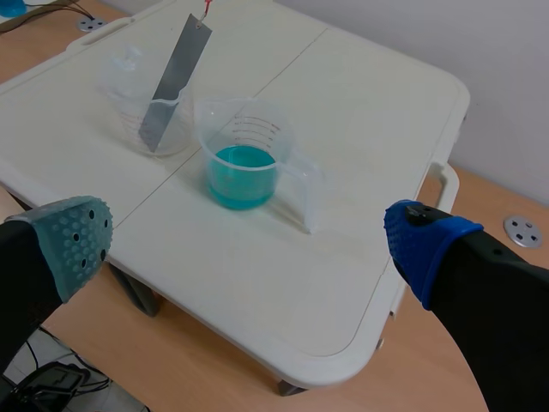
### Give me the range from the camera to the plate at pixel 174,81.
It's roughly 36.3 cm from the lens.

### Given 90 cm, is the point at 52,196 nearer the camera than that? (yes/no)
Yes.

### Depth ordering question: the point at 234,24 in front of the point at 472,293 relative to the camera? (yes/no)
No.

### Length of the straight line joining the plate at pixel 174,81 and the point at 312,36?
They're about 34.6 cm apart.

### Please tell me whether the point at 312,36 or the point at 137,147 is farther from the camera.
The point at 312,36 sits farther back.

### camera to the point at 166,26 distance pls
Roughly 55.7 cm.

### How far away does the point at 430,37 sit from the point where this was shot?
About 62.8 cm.

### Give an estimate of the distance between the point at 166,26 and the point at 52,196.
My estimate is 35.4 cm.

